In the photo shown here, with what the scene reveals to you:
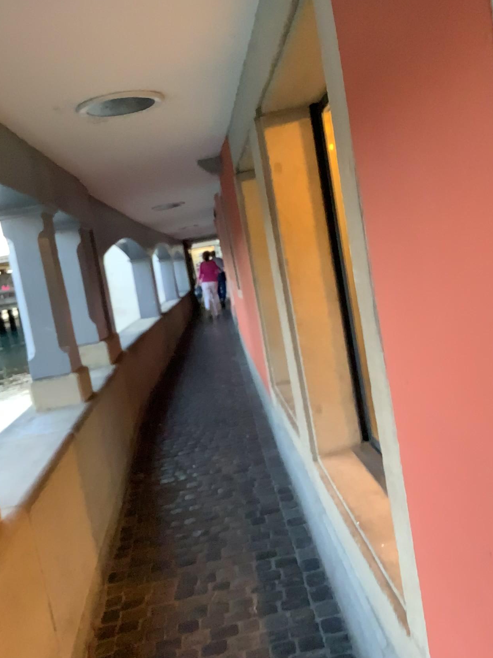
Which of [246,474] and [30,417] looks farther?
[246,474]

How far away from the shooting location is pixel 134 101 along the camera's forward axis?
264 cm

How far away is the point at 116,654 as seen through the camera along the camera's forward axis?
236 cm

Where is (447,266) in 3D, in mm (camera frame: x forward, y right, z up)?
(773, 245, 75)

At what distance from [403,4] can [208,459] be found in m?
3.99

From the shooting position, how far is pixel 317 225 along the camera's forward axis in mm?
2479

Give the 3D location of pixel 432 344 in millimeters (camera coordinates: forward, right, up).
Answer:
(880, 259, -21)

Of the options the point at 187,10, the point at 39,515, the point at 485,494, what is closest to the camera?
the point at 485,494

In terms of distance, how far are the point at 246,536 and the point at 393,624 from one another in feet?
5.53

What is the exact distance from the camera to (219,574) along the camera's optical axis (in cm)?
281

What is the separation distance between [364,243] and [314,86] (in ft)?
3.10

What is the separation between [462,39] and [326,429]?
2.03m

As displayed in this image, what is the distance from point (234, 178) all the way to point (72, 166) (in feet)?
3.32

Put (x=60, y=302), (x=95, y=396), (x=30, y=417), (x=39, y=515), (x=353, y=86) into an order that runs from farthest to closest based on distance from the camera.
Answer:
1. (x=95, y=396)
2. (x=60, y=302)
3. (x=30, y=417)
4. (x=39, y=515)
5. (x=353, y=86)

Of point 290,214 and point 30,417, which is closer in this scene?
point 290,214

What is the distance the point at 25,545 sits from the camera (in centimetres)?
193

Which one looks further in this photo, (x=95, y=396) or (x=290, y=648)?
(x=95, y=396)

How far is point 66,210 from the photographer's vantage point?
398 centimetres

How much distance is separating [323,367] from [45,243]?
1.84m

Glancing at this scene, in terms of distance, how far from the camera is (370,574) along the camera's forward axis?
1.75 m

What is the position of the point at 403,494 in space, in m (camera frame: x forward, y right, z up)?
(1.20, 0.30, -0.31)

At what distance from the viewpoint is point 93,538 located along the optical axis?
2.88 meters

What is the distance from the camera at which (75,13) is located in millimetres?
1659
